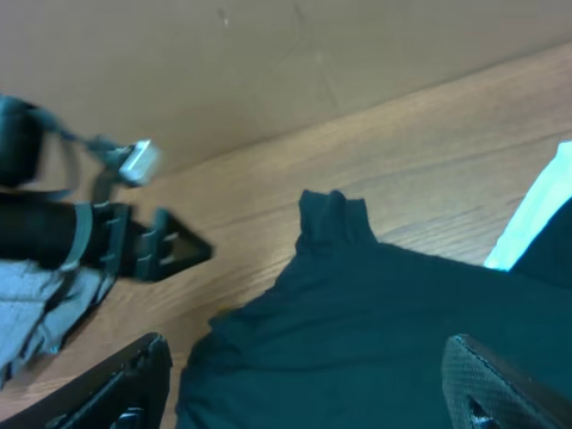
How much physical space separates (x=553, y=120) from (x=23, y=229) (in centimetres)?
65.1

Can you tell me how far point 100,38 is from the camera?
555 millimetres

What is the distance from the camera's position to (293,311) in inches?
21.42

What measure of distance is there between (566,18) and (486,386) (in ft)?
2.339

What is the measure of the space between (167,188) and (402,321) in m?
0.520

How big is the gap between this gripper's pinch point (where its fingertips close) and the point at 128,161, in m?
0.327

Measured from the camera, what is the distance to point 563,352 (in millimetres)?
394

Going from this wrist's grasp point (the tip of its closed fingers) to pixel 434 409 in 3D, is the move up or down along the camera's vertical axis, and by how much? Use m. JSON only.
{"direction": "down", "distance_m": 0.183}

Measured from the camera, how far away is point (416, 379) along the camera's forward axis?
0.443 meters

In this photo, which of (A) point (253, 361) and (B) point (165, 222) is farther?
(A) point (253, 361)

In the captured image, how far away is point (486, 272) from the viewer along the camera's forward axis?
466 millimetres

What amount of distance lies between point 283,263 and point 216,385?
0.631 feet

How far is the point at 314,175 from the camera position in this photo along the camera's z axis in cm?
65.5

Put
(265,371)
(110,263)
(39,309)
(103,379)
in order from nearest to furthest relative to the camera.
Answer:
(103,379) < (110,263) < (265,371) < (39,309)

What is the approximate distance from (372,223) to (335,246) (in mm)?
64

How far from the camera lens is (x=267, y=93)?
65.1cm

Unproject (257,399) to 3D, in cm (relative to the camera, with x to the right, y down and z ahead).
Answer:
(-3.6, 24.0, 50.3)

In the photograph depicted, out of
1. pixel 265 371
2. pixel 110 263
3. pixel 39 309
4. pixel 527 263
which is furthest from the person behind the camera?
pixel 39 309

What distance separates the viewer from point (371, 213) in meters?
0.577

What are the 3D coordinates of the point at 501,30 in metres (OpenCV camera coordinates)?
(0.333, -0.285, 0.575)

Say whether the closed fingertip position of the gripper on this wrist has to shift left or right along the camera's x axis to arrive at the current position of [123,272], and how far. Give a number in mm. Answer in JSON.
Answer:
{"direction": "left", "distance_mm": 145}

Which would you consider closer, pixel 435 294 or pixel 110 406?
pixel 110 406

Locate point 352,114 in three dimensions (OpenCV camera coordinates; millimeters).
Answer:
(120, -180, 693)

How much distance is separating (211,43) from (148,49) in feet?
0.304

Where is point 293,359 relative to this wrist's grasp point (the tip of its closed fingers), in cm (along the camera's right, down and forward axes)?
(0.6, 15.7, 41.7)

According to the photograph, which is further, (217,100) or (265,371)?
(217,100)

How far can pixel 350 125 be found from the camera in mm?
681
